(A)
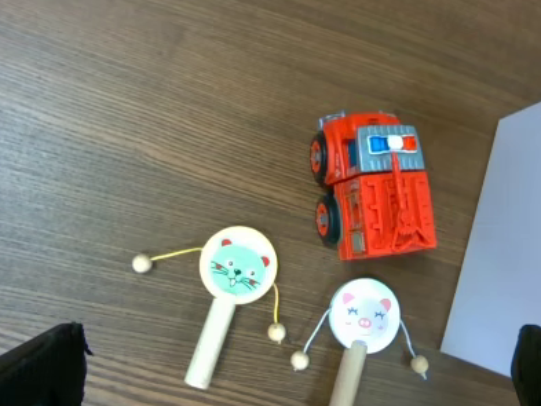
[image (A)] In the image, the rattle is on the right.
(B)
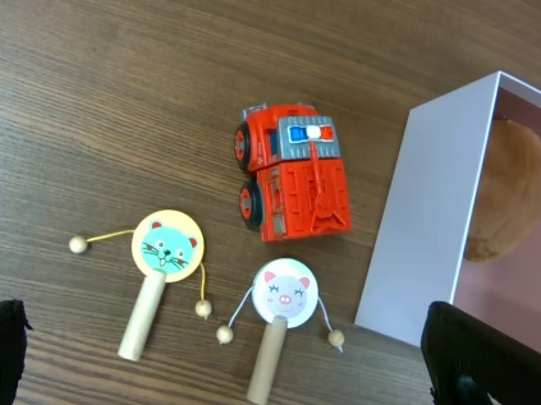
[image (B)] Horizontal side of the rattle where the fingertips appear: right
